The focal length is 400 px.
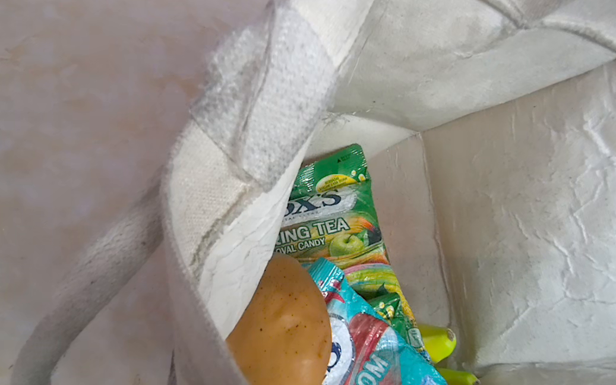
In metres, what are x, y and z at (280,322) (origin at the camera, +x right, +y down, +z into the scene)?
(-0.014, 0.058, 0.187)

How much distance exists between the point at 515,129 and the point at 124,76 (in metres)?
0.333

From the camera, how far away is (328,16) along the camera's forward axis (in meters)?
0.110

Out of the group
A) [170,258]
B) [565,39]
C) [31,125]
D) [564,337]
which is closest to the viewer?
[170,258]

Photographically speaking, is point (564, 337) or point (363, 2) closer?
point (363, 2)

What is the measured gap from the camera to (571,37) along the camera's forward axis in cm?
17.8

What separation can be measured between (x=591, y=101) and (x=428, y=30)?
99mm

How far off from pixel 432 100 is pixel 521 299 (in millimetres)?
125

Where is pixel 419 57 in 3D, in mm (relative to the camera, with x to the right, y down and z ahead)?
(47, -55, 192)

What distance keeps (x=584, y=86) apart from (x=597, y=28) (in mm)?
50

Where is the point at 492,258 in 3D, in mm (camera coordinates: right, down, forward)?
(115, 41, 275)

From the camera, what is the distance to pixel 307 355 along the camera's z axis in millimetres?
187

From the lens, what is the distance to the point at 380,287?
0.271m

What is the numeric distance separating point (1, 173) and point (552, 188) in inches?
15.13

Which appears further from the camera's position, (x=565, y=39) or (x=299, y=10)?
(x=565, y=39)

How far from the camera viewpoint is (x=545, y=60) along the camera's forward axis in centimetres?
19.7

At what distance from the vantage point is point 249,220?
108 millimetres

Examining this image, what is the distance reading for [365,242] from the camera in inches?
11.32

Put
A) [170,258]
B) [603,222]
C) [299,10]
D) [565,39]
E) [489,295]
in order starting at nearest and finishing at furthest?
[170,258], [299,10], [565,39], [603,222], [489,295]

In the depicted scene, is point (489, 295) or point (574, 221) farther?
point (489, 295)

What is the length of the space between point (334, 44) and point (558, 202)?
0.611 ft

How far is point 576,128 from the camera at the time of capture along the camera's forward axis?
228 millimetres

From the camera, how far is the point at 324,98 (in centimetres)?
11.0
